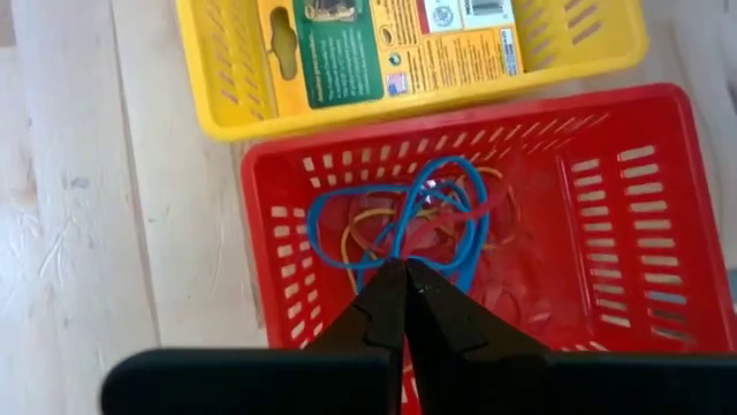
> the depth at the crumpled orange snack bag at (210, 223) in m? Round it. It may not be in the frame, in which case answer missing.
missing
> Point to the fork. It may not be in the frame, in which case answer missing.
missing
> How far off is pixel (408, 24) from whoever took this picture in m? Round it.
0.17
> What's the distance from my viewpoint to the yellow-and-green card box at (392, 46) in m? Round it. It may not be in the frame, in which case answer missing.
0.16
